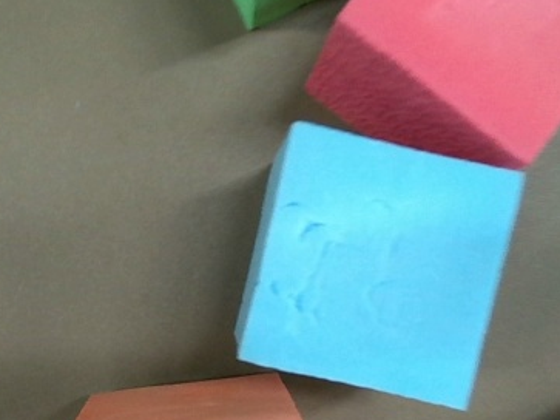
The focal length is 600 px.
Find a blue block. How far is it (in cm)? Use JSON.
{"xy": [383, 243], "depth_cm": 14.8}
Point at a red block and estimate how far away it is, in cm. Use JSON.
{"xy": [468, 45], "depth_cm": 14.5}
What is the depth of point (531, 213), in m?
0.21
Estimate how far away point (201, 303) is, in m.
0.21
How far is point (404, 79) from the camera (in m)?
0.15
